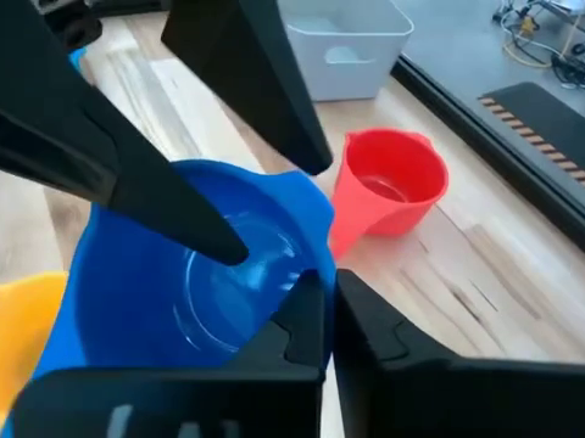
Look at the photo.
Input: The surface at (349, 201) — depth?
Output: Approx. 27.0 centimetres
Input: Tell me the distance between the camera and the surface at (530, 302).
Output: Approx. 30.7 centimetres
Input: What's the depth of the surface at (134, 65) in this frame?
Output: Approx. 43.8 centimetres
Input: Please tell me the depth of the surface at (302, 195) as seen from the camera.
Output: Approx. 11.3 centimetres
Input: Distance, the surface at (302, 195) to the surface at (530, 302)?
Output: Approx. 27.5 centimetres
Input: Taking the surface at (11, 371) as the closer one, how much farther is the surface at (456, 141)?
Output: Approx. 23.0 centimetres
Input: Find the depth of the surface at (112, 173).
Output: Approx. 8.4 centimetres
